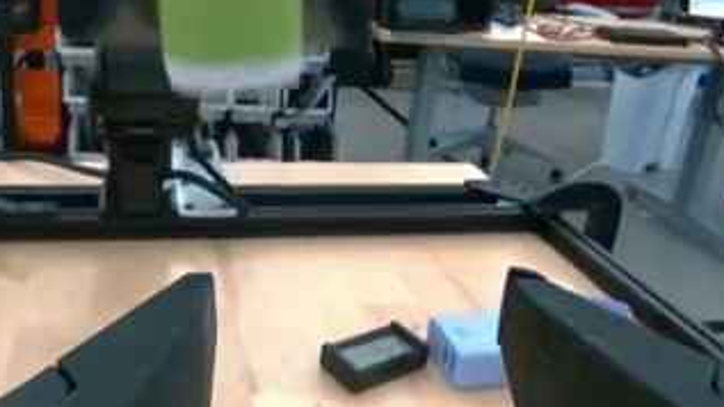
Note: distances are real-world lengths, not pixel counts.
spatial distance the point at (636, 254) to the point at (131, 193)	2.4 metres.
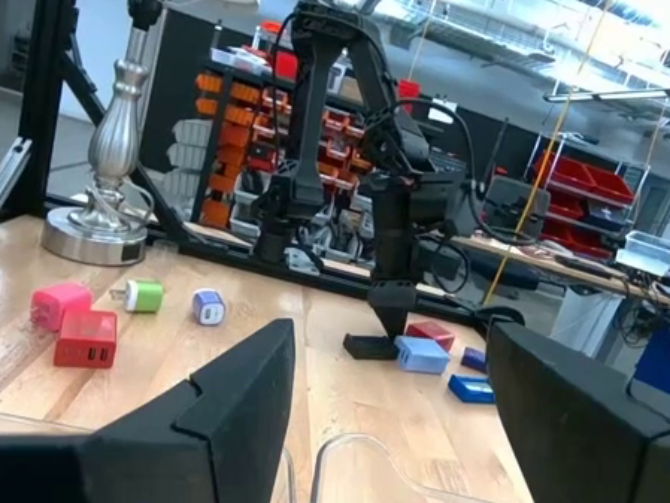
spatial distance the point at (594, 335) to the point at (315, 384)	3.3 metres.
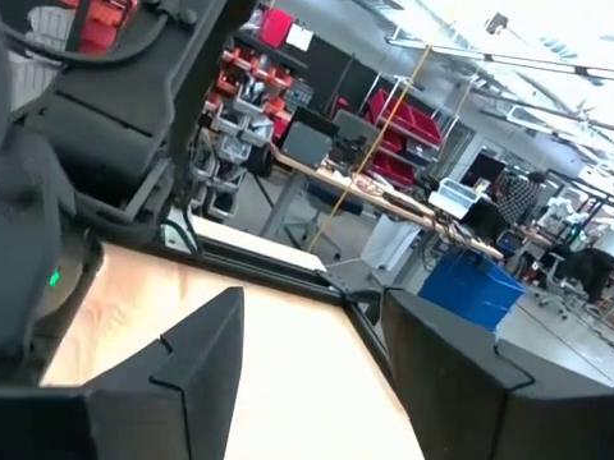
spatial distance the point at (88, 422) to the point at (481, 59)	5.9 metres.
